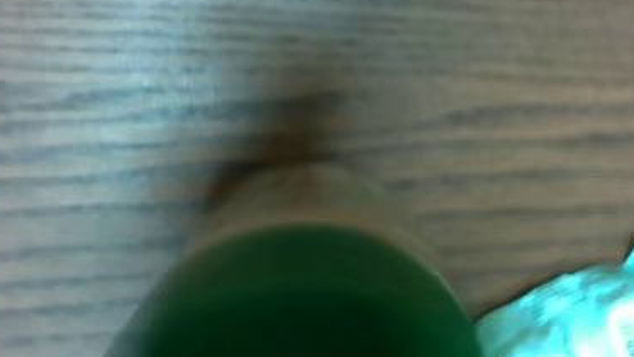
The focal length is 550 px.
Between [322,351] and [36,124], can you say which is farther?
[36,124]

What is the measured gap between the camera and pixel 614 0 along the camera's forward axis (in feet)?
0.51

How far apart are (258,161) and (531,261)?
0.301 ft

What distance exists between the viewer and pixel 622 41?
0.16 meters

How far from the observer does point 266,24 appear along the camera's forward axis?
0.489ft

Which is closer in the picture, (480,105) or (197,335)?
(197,335)

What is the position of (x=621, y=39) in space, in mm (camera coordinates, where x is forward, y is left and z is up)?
(160, -89, 41)

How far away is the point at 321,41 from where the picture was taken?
152 mm

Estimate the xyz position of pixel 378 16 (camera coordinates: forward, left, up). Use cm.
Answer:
(15.1, -1.7, 4.4)

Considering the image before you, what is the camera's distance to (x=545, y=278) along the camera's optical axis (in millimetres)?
175

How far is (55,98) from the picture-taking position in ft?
0.49

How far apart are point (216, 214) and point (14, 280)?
6.1cm

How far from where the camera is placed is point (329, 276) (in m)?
0.08

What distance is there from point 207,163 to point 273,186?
0.02 m

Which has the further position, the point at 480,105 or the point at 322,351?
the point at 480,105

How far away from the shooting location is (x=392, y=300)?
7.5cm

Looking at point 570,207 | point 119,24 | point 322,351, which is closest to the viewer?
point 322,351

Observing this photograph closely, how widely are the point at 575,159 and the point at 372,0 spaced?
7.9cm

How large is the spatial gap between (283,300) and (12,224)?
115 mm

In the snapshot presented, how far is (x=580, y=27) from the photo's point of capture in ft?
0.52

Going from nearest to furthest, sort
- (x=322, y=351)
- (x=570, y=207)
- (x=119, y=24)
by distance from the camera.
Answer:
(x=322, y=351) < (x=119, y=24) < (x=570, y=207)

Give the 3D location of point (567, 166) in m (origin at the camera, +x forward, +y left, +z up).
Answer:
(0.167, -0.077, 0.004)

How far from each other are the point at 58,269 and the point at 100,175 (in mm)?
31
